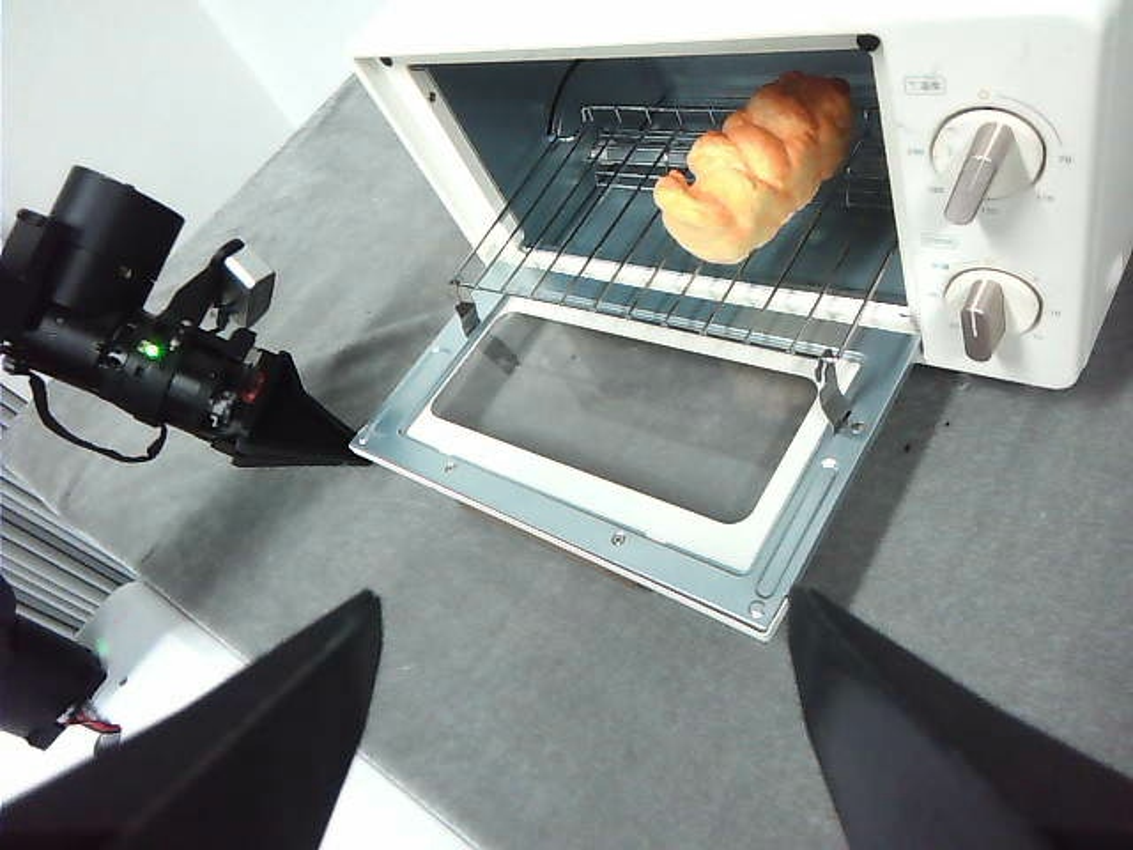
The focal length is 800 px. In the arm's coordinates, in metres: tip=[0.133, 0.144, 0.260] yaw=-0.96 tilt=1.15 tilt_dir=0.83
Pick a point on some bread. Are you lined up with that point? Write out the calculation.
Bread: at (755, 165)
Where the gripper would land if lowered vertically: below the picture
Offset right in the picture ≈ 0.035 m
Offset up in the picture ≈ 0.281 m
Picture right, in the arm's axes = (cos(yaw), sin(yaw)) = (cos(-0.96), sin(-0.96)) = (0.574, -0.819)
Picture up, in the arm's axes = (-sin(yaw), cos(yaw)) = (0.819, 0.574)
Move = offset right * picture right + offset up * picture up = 0.035 * (0.574, -0.819) + 0.281 * (0.819, 0.574) = (0.250, 0.133) m
Goal = tip + move = (0.133, 0.144) + (0.250, 0.133) = (0.383, 0.277) m
Distance to move = sqrt(0.250^2 + 0.133^2) = 0.283 m
Lined up (within 0.02 m)? 0.283 >= 0.02, so no
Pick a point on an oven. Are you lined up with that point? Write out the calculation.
Oven: at (992, 55)
Where the gripper would land if lowered vertically: below the picture
Offset right in the picture ≈ 0.114 m
Offset up in the picture ≈ 0.186 m
Picture right, in the arm's axes = (cos(yaw), sin(yaw)) = (cos(-0.96), sin(-0.96)) = (0.574, -0.819)
Picture up, in the arm's axes = (-sin(yaw), cos(yaw)) = (0.819, 0.574)
Move = offset right * picture right + offset up * picture up = 0.114 * (0.574, -0.819) + 0.186 * (0.819, 0.574) = (0.218, 0.013) m
Goal = tip + move = (0.133, 0.144) + (0.218, 0.013) = (0.351, 0.157) m
Distance to move = sqrt(0.218^2 + 0.013^2) = 0.218 m
Lined up (within 0.02 m)? 0.218 >= 0.02, so no
